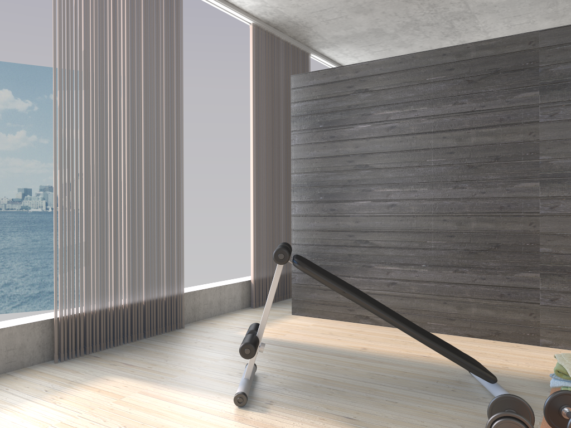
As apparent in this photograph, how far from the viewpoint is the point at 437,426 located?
211cm

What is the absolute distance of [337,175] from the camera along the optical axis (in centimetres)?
417

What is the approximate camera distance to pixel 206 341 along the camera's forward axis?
352cm

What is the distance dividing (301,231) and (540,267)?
1896 mm

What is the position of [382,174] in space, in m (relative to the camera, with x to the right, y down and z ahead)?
(0.77, -0.32, 3.96)

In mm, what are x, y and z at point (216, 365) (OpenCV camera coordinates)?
(-413, 908, 2966)

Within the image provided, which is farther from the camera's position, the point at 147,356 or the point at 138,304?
the point at 138,304

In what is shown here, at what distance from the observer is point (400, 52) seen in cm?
571

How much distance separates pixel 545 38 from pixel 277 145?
2.57 m

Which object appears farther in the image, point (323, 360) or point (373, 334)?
point (373, 334)

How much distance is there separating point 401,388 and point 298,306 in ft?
6.22

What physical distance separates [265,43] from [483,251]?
288 cm

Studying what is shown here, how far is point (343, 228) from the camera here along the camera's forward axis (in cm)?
415

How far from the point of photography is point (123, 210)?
346 centimetres

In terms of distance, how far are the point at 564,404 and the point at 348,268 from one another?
221 cm

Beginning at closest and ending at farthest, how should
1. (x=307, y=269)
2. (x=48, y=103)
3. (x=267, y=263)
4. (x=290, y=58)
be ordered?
(x=307, y=269)
(x=267, y=263)
(x=290, y=58)
(x=48, y=103)

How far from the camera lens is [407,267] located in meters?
3.85

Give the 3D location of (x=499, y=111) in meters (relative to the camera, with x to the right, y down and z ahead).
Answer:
(1.51, -0.72, 3.48)

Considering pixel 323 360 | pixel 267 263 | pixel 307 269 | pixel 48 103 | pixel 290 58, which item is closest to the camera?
pixel 307 269

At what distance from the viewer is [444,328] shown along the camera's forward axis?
3.70 m

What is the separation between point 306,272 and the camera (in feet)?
7.81

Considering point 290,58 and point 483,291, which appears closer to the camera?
point 483,291

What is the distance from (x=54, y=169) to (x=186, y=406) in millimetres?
1651
